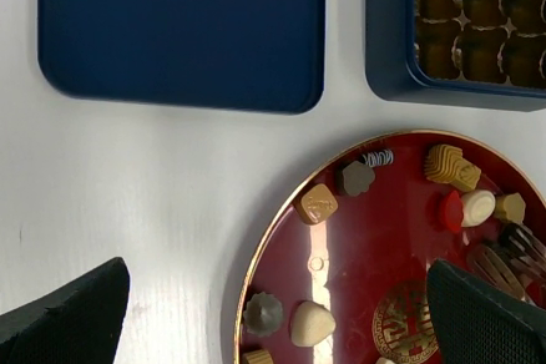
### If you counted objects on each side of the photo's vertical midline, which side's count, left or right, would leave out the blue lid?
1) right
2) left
1

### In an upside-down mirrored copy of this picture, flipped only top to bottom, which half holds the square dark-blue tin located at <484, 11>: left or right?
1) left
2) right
2

